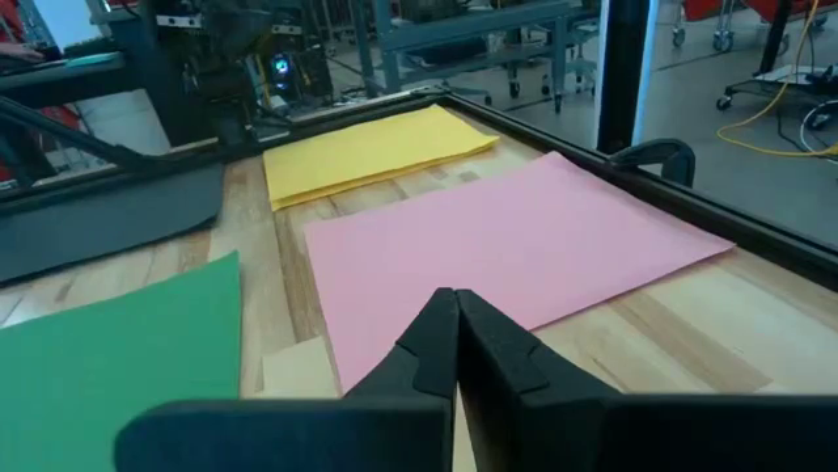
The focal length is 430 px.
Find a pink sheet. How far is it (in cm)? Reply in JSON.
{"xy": [537, 236], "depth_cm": 36.6}
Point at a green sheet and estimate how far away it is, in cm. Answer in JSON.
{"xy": [135, 352], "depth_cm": 30.9}
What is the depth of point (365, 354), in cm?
27.9
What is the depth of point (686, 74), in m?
3.528
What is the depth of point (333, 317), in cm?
31.4
